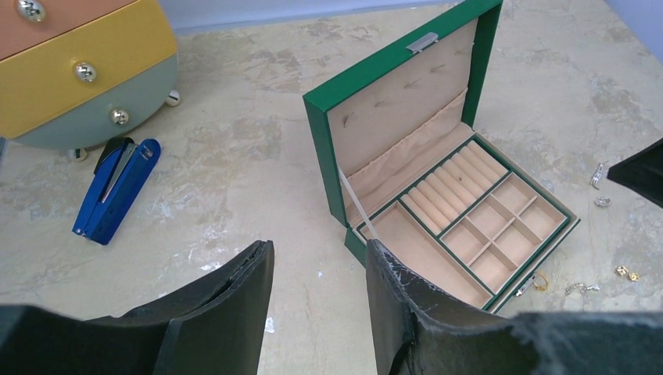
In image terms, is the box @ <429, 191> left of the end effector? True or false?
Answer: False.
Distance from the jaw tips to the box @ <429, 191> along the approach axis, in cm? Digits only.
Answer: 19.7
